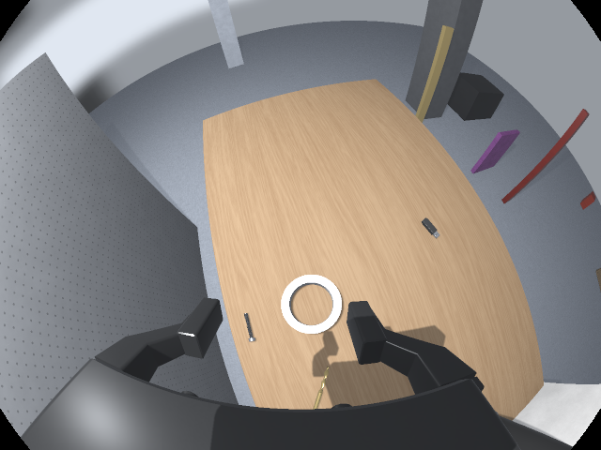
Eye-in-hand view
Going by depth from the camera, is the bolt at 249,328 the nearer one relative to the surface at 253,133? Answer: yes
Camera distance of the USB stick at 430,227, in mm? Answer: about 411 mm
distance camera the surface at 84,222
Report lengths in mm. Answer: about 374 mm
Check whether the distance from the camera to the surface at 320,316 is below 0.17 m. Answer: no
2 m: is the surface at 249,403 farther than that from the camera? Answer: no
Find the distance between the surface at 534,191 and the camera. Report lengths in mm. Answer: about 1128 mm
